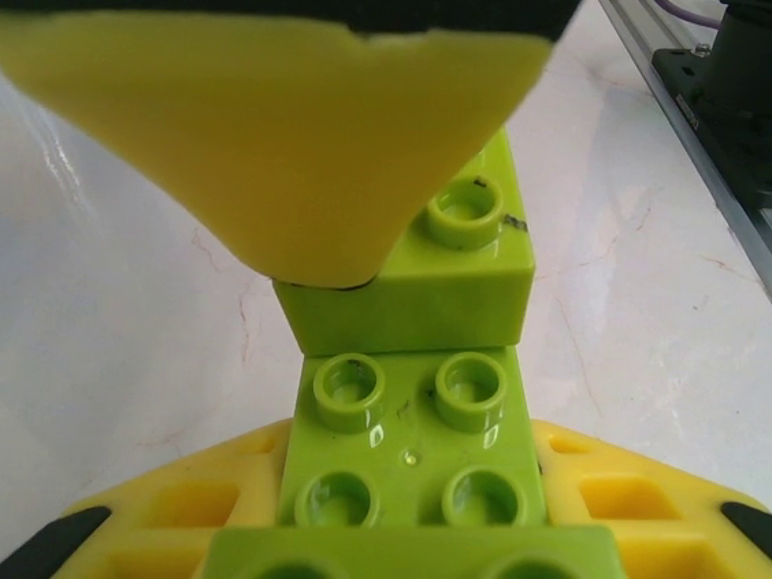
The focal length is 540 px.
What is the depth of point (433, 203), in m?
0.069
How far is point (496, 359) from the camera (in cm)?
7.6
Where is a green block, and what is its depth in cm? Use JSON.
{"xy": [408, 438], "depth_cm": 6.8}
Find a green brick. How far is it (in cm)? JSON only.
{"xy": [435, 552], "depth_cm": 4.7}
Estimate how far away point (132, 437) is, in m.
0.184
